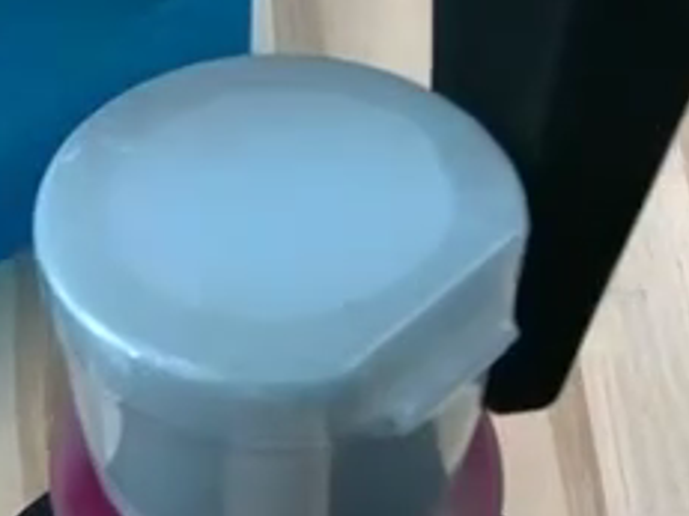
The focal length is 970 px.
1. Please report the distance between the lens and point (67,195).
53 mm
2. Give the depth of point (314,341) relative to the camera.
47 mm
3. What is the depth value of point (225,22)?
335 mm
4. Less than 20 mm between the lens and point (287,58)? (yes/no)
No
